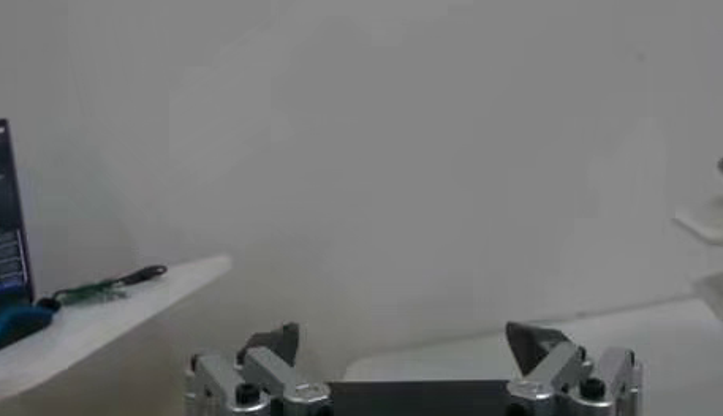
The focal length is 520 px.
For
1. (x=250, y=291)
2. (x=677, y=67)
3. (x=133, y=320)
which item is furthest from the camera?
(x=250, y=291)

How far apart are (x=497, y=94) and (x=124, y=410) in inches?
31.81

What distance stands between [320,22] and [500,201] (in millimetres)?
346

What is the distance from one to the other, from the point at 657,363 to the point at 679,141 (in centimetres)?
28.4

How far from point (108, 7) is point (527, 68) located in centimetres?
61.3

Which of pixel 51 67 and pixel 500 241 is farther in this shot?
pixel 51 67

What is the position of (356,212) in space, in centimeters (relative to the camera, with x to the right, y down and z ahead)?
(-0.6, 0.7, 74.6)

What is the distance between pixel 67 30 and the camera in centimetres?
80.0

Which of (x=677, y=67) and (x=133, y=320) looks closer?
(x=133, y=320)

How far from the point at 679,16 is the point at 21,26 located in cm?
93.9

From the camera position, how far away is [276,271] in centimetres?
78.9

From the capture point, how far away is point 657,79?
2.090 feet

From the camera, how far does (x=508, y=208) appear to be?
69.9 centimetres

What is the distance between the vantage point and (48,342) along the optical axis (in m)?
0.46

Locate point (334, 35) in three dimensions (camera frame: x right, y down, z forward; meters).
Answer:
(-0.036, -0.235, 0.712)

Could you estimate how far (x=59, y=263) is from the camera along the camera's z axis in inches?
34.55

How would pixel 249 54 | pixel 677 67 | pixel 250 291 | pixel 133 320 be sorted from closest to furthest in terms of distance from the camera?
pixel 133 320 < pixel 677 67 < pixel 249 54 < pixel 250 291

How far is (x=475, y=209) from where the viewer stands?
2.326 ft

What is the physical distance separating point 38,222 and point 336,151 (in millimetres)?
528

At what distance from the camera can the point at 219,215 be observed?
795 millimetres

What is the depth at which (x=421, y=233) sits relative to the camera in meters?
0.73

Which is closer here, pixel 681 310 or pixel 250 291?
pixel 681 310

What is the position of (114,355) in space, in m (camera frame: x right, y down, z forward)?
(-0.421, 0.251, 0.894)
